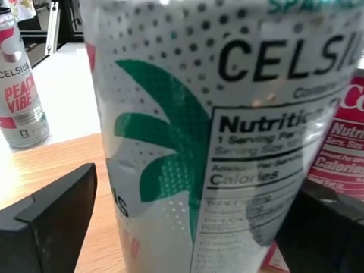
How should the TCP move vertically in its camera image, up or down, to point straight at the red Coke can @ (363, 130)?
up
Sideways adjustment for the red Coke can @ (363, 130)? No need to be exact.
59 mm to the right
